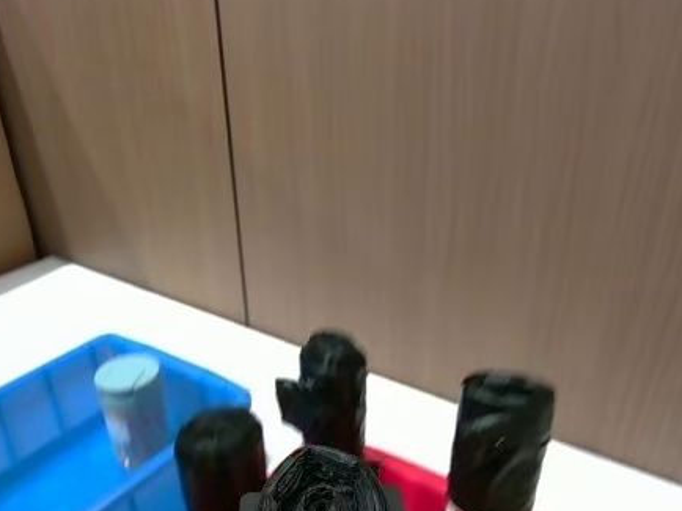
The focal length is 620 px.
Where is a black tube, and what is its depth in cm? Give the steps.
Position in the image: (506, 409)
Opposite edges: (448, 484), (533, 500)
Size in the image = sqrt((533 - 448)**2 + (500 - 484)**2) = 86 px
Actual size ~ 4.2 cm
Distance = focal length * actual size / size in the image = 620 * 4.2 / 86 = 30.3 cm
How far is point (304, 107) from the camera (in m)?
0.528
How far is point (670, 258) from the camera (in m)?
0.404
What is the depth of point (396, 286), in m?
0.549
